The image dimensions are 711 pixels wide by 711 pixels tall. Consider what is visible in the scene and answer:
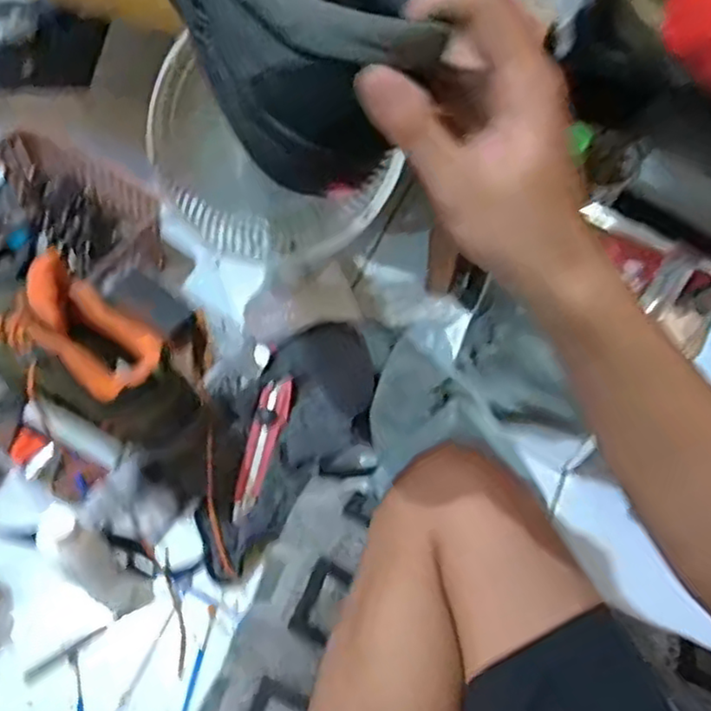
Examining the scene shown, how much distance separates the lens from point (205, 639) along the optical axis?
2.024 ft

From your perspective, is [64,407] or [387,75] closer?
[387,75]

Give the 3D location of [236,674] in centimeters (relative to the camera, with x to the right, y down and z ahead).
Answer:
(-10.7, 27.9, 56.1)

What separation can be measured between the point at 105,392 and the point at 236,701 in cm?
28.6

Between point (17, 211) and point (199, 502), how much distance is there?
462 millimetres

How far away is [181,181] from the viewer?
60.9 centimetres

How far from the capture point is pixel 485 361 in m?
0.718

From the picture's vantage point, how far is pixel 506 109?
0.300m

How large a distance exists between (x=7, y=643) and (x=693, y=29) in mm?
787

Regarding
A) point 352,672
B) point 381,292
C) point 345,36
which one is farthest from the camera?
point 381,292

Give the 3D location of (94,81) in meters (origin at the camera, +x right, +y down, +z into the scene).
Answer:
(-0.391, -0.396, 0.998)

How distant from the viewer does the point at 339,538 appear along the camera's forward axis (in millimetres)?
612

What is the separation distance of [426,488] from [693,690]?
28.3cm

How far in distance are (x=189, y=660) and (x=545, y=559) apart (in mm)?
337

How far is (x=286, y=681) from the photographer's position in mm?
556

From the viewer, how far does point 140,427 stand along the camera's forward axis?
0.552 meters

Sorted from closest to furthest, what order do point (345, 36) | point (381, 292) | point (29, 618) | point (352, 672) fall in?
point (345, 36) < point (352, 672) < point (29, 618) < point (381, 292)

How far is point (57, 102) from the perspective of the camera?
0.968 meters

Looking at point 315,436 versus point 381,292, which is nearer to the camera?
point 315,436

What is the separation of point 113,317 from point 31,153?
42.1 cm

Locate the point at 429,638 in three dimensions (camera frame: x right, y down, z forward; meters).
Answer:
(0.052, 0.217, 0.511)

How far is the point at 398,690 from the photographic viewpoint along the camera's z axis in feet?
1.636

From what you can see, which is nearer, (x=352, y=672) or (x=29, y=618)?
(x=352, y=672)
